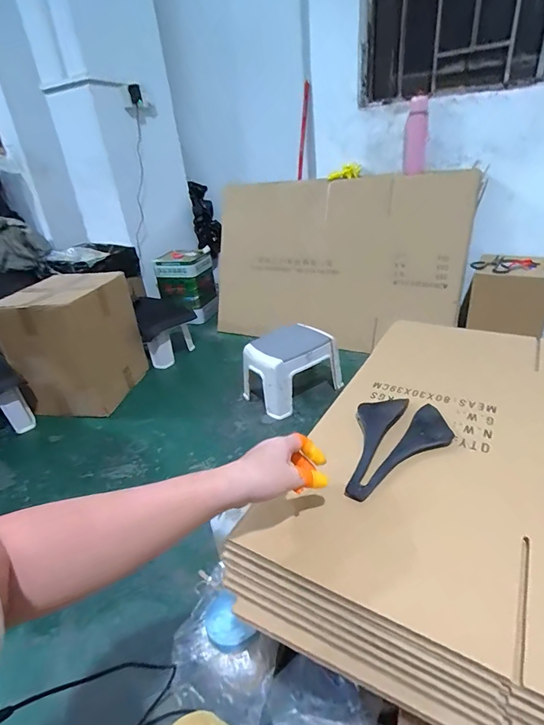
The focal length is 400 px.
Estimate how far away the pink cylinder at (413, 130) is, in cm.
153.4
